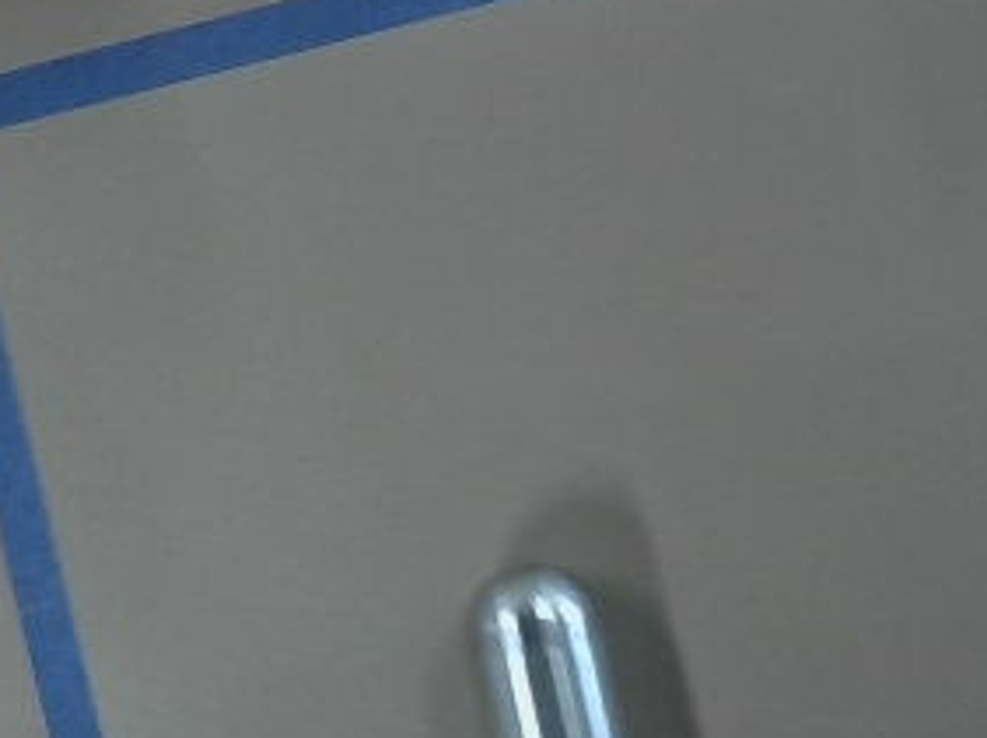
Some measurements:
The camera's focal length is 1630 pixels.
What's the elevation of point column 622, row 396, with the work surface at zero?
Its height is 0.0 centimetres.

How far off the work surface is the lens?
It's 29.5 centimetres up.

